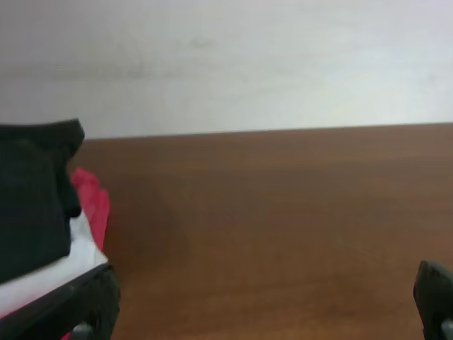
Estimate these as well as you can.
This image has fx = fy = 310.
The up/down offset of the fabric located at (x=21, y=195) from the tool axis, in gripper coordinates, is 0.04 m down.
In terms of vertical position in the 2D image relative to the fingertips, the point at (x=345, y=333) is further down.
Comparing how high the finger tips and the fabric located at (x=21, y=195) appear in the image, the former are lower.
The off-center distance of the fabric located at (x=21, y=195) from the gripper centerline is 0.18 m left.
